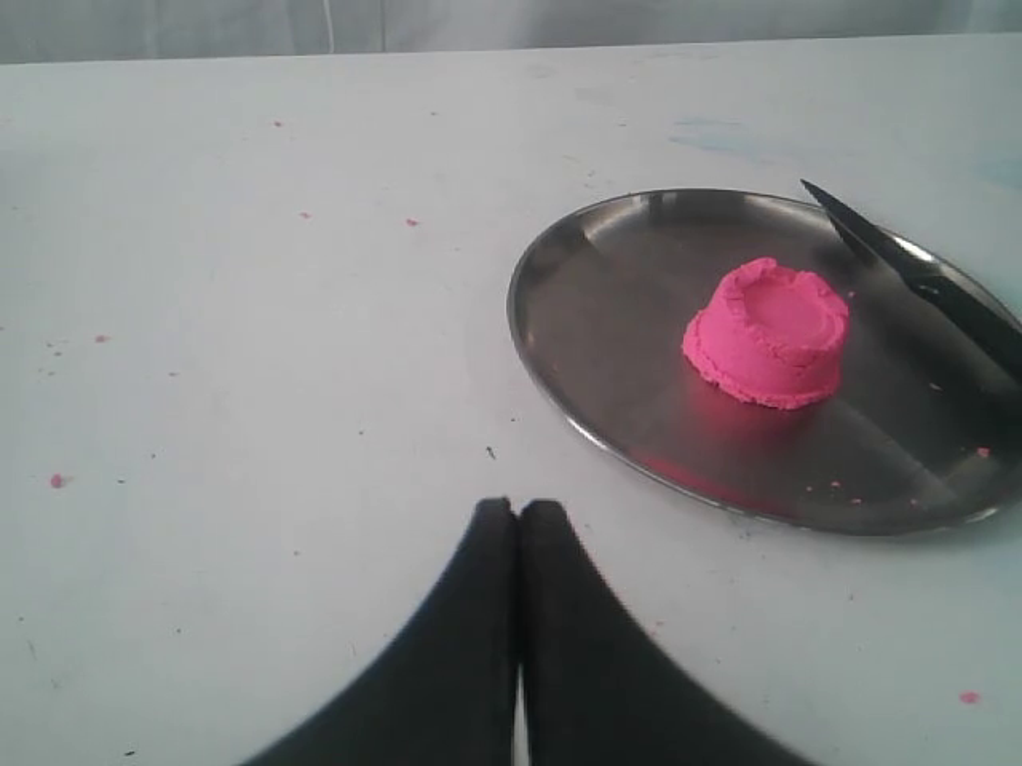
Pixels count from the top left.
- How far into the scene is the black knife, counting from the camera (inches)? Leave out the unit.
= 16.4
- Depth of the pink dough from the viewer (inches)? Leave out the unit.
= 13.8
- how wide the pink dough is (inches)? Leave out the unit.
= 2.6
